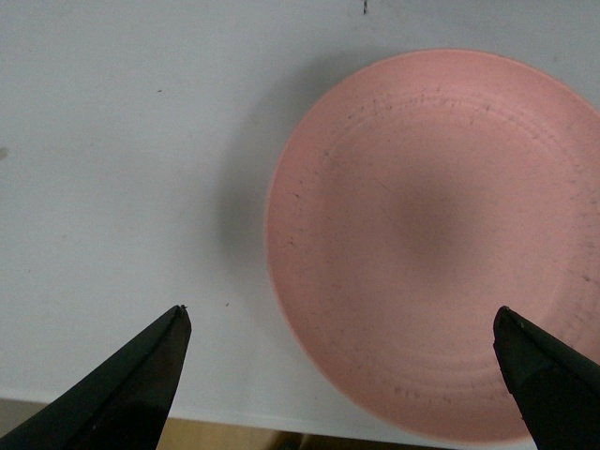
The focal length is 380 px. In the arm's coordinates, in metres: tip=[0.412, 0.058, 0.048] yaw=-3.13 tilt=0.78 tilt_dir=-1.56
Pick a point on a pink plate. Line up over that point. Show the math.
Pink plate: pixel (431, 244)
Spot straight below the gripper: (310, 318)
Error right in the image ≈ 0.076 m
Error up in the image ≈ 0.046 m
Image right, in the arm's axes = (cos(yaw), sin(yaw)) = (cos(-3.13), sin(-3.13)) = (-1.000, -0.012)
Image up, in the arm's axes = (-sin(yaw), cos(yaw)) = (0.012, -1.000)
Move = error right * image right + error up * image up = 0.076 * (-1.000, -0.012) + 0.046 * (0.012, -1.000) = (-0.075, -0.047) m
New position = tip + move = (0.412, 0.058) + (-0.075, -0.047) = (0.337, 0.011) m
Distance to move = sqrt((-0.075)^2 + (-0.047)^2) = 0.089 m
Already lined up (within 0.02 m)? 0.089 >= 0.02, so no
